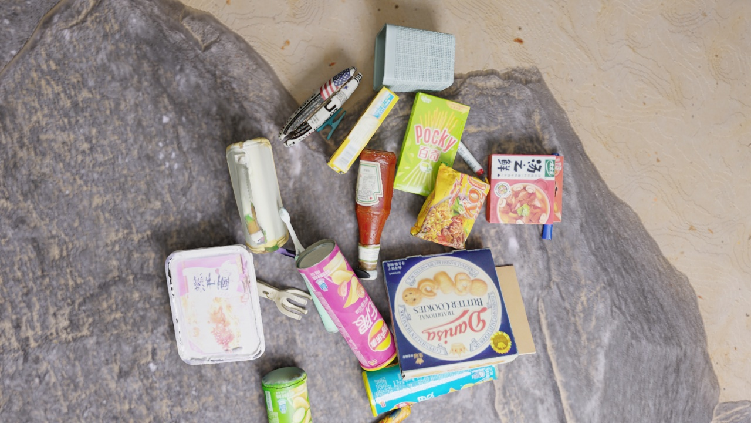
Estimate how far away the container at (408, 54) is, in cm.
83.3
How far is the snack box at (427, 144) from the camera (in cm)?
86.1
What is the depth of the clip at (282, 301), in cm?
86.0
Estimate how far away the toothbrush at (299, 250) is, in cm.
83.5
